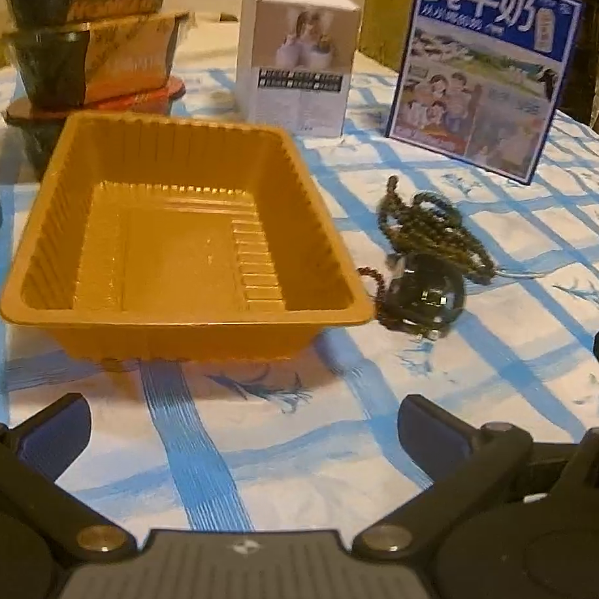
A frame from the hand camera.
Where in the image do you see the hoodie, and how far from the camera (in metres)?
I can't spot any hoodie.
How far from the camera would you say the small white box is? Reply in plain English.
Approximately 0.559m.
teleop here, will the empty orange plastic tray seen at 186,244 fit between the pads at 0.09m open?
no
